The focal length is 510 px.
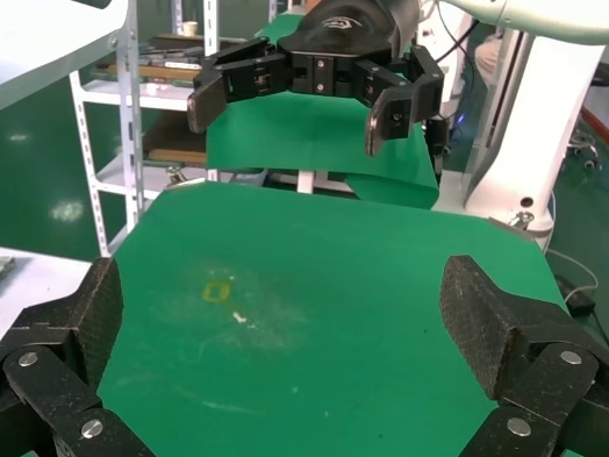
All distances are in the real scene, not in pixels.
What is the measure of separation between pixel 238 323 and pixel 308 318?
8.7cm

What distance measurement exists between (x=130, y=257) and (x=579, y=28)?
0.582m

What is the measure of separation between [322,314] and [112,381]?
26.2 centimetres

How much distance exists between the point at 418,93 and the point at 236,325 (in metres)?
0.383

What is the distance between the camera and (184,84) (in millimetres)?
1660

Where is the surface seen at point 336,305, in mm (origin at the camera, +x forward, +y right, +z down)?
(650, 38, 98)

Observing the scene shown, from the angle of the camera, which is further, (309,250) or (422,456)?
(309,250)

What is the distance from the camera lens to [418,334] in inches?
24.64

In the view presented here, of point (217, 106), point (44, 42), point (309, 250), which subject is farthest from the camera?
point (309, 250)

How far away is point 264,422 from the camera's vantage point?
48.5cm

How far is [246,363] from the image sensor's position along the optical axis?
0.545 metres

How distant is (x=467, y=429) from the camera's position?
0.514 meters

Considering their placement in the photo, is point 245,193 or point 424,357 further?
point 245,193

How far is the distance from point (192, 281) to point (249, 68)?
1.234 ft

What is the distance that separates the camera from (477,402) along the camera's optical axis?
547 millimetres

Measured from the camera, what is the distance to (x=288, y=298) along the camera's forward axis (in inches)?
25.56

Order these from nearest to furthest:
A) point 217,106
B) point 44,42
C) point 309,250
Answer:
point 217,106 → point 44,42 → point 309,250

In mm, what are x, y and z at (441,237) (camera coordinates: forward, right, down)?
(825, 211, 15)

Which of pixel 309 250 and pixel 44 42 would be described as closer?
pixel 44 42

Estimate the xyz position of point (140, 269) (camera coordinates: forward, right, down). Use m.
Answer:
(0.657, -0.221, 0.055)

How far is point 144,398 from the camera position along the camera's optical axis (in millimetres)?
487

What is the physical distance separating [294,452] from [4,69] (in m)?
0.434

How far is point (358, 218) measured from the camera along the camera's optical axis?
0.846 m
